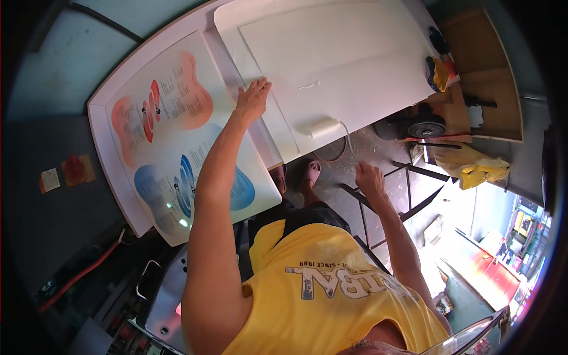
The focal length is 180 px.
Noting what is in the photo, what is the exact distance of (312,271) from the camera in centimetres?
26.4

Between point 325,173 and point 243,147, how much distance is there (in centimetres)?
98.5

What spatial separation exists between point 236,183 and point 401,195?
1.69 metres

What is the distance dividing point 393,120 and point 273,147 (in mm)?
1297

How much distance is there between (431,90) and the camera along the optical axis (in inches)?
22.51

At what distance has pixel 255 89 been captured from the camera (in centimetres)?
49.2

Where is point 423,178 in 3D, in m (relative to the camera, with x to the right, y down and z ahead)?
(1.616, 0.067, 1.534)

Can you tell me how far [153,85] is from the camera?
18.90 inches

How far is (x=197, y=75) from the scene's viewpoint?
19.25 inches

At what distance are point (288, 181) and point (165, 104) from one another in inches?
44.20

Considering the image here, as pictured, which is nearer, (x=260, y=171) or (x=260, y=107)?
(x=260, y=107)

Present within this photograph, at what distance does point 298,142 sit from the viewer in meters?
0.60

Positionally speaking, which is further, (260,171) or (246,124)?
(260,171)

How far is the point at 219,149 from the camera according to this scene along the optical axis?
1.236 feet

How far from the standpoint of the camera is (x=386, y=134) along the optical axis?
1.36m

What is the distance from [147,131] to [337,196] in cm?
141.0

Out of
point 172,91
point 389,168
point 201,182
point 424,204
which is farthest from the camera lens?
point 389,168

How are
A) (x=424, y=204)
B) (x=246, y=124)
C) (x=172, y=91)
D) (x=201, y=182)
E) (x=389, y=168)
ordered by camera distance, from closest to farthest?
1. (x=201, y=182)
2. (x=246, y=124)
3. (x=172, y=91)
4. (x=424, y=204)
5. (x=389, y=168)

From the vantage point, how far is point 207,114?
52.3 centimetres

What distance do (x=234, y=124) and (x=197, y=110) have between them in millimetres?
197

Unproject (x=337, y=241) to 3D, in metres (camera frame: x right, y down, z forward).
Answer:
(0.137, 0.160, 0.381)

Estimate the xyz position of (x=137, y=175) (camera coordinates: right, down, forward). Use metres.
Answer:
(-0.541, 0.013, 0.545)
